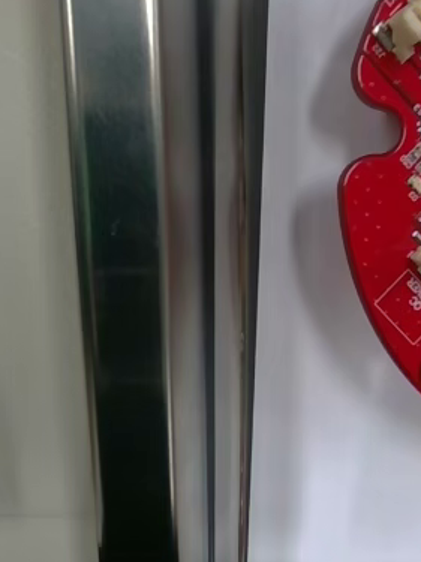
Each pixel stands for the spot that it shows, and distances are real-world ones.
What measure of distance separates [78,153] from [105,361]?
0.025 meters

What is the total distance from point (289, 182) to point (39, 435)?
6.5 centimetres

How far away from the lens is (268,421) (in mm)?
109

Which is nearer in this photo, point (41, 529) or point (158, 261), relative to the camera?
point (158, 261)

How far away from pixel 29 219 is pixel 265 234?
4.0 centimetres

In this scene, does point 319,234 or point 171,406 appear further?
point 319,234

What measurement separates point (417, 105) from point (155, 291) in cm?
4.6

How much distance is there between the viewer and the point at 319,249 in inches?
4.02

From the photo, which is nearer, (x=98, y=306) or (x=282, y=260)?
(x=98, y=306)

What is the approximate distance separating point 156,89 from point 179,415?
40 millimetres

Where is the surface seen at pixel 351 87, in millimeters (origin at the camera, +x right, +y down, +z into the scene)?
(22, -30, 97)

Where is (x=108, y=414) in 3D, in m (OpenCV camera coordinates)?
(-0.013, 0.017, 0.075)

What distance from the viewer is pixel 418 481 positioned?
0.371 feet

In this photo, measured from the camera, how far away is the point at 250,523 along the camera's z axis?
0.372ft

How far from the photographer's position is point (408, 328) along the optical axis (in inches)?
3.52

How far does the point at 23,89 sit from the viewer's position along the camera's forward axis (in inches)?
3.77

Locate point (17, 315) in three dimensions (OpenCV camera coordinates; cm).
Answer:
(-3.5, 0.6, 10.4)

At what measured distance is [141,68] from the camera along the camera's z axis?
6.6 cm

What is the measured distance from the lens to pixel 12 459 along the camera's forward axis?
4.32 inches

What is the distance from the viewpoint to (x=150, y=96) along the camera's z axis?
2.65 inches

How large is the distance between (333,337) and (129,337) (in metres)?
0.046
